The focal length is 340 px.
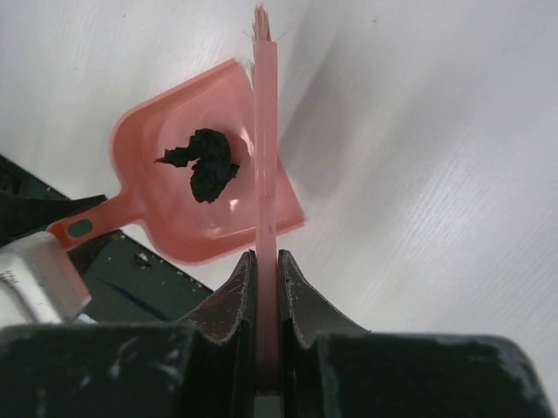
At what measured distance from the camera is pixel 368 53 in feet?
0.81

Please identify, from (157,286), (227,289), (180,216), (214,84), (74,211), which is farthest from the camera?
(157,286)

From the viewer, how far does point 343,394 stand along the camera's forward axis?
31 millimetres

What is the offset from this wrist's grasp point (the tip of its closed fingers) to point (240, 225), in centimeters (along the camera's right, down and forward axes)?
(-3.1, -0.8, 15.6)

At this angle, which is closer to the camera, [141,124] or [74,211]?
[74,211]

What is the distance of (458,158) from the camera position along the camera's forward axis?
0.817 ft

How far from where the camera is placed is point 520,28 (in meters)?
0.22

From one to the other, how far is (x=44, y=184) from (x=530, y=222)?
17.78 inches

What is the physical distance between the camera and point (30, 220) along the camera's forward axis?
8.03 inches

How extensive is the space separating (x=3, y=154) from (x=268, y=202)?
37.3 cm

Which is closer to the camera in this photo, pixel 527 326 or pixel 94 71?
pixel 527 326

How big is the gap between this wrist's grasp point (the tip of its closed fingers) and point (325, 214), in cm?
14.5

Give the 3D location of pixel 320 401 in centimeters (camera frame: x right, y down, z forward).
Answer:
(0.4, 1.9, 3.4)

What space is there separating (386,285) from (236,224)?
139 mm

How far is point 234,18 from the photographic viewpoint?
0.877 ft

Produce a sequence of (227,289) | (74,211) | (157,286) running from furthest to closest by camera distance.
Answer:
(157,286) > (74,211) > (227,289)

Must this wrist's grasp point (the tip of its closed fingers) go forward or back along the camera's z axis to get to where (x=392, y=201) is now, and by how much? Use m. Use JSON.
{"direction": "forward", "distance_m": 0.120}

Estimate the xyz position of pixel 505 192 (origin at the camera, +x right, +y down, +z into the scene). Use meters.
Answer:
(0.165, -0.014, 0.246)

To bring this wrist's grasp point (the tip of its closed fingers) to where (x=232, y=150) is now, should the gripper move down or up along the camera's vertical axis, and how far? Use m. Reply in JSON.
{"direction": "up", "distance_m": 0.072}

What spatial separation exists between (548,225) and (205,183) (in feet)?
0.85

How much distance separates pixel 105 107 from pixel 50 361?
339 mm

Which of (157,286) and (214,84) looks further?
(157,286)

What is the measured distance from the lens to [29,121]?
0.35 m

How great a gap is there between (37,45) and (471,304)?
45.2cm

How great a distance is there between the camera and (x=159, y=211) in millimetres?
302

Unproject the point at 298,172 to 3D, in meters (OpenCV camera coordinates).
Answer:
(0.016, -0.032, 0.284)

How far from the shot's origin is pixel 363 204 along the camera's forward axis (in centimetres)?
27.6
